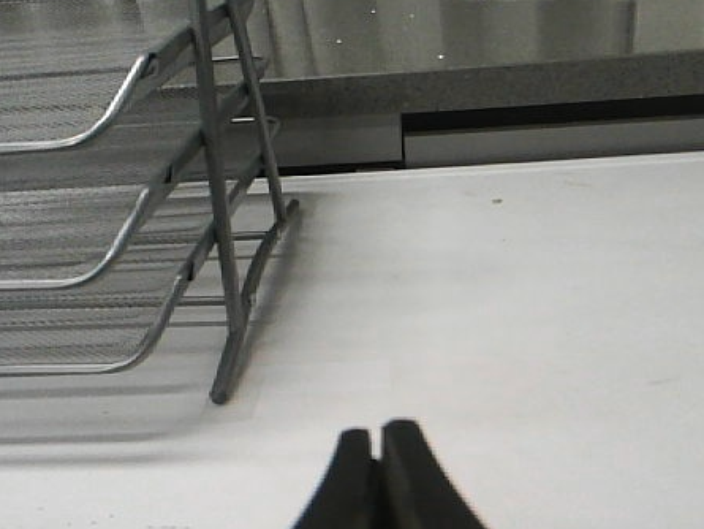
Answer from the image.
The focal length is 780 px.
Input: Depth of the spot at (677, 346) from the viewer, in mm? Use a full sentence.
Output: From the lens, the spot at (677, 346) is about 448 mm away.
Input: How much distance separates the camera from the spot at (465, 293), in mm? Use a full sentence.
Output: The camera is separated from the spot at (465, 293) by 527 mm.
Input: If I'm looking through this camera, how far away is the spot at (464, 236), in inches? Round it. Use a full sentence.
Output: Measured from the camera, the spot at (464, 236) is 24 in away.
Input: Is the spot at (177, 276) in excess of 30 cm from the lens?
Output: yep
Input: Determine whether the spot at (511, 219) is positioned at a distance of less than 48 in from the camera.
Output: yep
